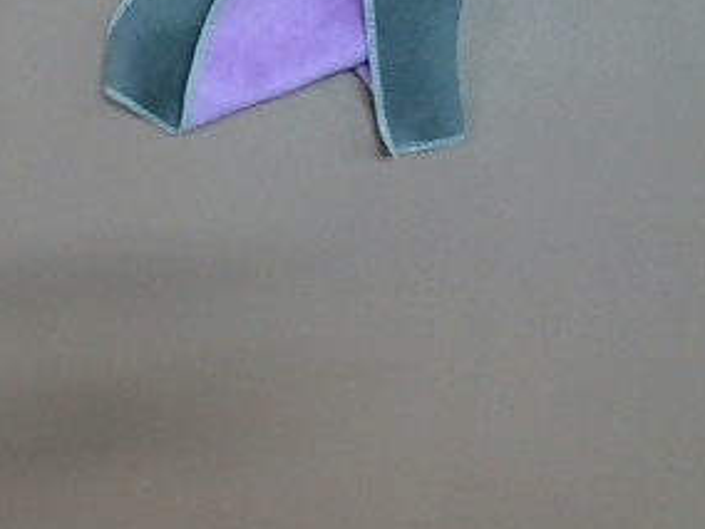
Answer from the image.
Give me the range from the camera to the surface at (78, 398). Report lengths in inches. 23.5
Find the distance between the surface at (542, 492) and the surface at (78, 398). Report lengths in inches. 11.9
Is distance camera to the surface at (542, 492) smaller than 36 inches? yes
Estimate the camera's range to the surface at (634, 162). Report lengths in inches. 24.3
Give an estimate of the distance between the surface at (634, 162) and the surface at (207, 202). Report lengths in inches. 10.3
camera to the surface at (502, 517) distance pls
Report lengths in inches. 25.2
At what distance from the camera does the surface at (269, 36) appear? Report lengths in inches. 22.6
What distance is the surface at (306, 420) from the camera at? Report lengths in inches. 24.2
